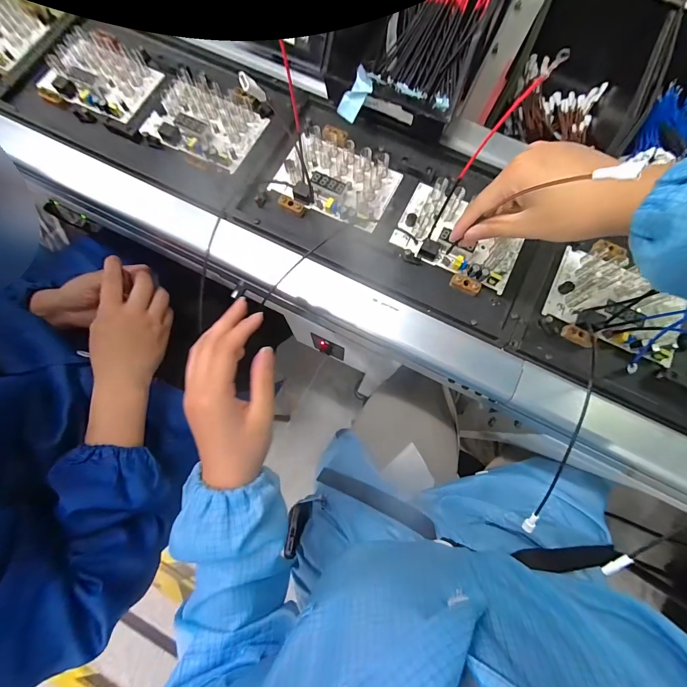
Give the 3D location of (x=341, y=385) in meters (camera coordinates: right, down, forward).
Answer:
(-0.007, 0.141, 1.116)

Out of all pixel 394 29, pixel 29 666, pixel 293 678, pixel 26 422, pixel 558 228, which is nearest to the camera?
pixel 293 678

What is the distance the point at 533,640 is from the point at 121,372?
44.1cm

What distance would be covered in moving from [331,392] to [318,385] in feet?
0.168

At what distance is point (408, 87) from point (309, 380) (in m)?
0.852

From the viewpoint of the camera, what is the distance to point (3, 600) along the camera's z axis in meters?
0.248

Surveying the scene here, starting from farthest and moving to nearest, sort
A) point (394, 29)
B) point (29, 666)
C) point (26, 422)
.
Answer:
point (394, 29) > point (26, 422) > point (29, 666)

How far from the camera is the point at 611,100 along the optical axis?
0.480m

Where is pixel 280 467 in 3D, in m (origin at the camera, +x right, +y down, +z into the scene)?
(-0.199, 0.389, 1.037)

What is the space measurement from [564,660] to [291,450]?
941mm

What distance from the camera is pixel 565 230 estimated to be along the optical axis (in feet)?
0.784

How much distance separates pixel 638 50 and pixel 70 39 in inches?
29.24

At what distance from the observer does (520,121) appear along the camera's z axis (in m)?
0.475

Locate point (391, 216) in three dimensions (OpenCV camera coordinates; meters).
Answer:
(0.055, -0.145, 0.378)

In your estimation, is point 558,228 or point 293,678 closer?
point 293,678

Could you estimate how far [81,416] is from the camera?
1.328 feet

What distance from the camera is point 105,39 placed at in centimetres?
42.6

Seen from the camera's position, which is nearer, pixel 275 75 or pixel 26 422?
pixel 26 422

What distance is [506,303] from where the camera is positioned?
356mm

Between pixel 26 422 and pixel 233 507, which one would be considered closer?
pixel 233 507

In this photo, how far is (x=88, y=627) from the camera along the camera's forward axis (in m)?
0.308

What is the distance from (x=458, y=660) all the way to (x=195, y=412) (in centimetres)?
22.1

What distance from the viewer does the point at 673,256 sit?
0.609 feet
